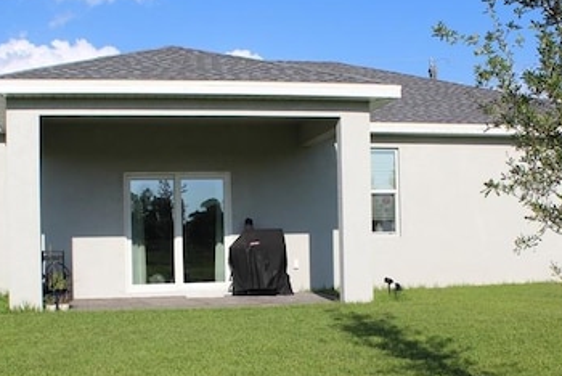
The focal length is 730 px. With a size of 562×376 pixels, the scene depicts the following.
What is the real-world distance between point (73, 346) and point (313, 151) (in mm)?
7438

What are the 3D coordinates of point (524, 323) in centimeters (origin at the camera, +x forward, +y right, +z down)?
(897, 301, 168)

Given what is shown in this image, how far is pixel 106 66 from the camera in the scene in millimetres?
11623

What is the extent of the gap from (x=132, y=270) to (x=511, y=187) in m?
9.83

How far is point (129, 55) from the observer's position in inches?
537

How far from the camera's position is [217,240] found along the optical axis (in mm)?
13710

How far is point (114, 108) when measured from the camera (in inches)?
428

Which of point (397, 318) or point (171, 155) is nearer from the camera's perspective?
point (397, 318)

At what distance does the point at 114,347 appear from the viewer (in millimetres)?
7617

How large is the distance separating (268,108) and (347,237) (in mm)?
2331

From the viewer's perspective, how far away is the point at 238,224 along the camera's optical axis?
45.0 ft

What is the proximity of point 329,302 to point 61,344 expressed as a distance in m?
4.80

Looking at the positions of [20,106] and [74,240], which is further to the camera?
[74,240]

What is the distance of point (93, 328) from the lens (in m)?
8.94

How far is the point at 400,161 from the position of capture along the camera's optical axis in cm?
1435

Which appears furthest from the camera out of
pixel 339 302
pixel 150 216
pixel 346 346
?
pixel 150 216

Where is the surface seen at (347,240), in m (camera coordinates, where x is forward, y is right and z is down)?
(11.31, 1.03, 0.81)

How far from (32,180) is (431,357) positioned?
629 centimetres

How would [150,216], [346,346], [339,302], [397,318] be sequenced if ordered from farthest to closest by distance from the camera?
[150,216]
[339,302]
[397,318]
[346,346]

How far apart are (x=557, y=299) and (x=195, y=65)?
7003 mm

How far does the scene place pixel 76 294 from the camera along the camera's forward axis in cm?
1310

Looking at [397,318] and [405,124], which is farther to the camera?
[405,124]

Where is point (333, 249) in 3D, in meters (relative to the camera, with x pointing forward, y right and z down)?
(13.56, 0.97, 1.16)
